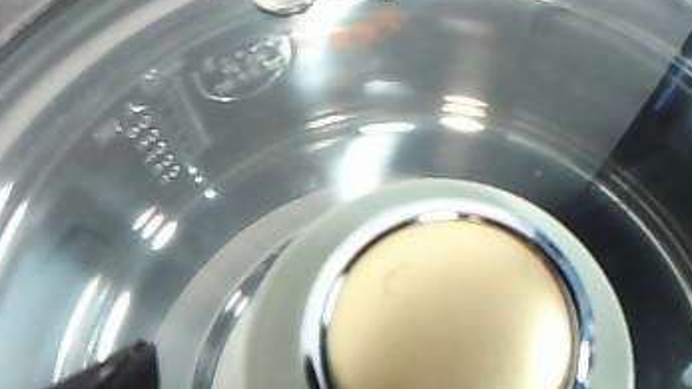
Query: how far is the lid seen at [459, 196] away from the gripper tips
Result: 31 millimeters
